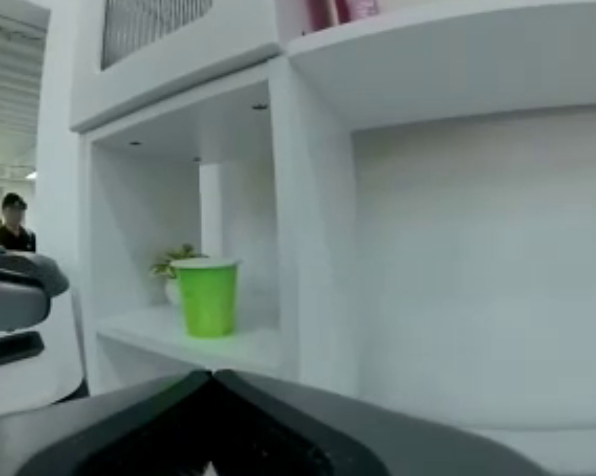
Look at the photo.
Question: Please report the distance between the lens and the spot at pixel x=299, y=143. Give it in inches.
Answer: around 9.5 in

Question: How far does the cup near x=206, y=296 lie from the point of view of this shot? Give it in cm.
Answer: around 29.6 cm

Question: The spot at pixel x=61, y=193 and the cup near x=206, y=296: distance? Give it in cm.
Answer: around 99.3 cm

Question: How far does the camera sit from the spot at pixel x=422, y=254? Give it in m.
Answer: around 0.443 m

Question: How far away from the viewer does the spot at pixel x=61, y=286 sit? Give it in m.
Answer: around 0.697 m

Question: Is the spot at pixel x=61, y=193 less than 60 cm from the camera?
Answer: no

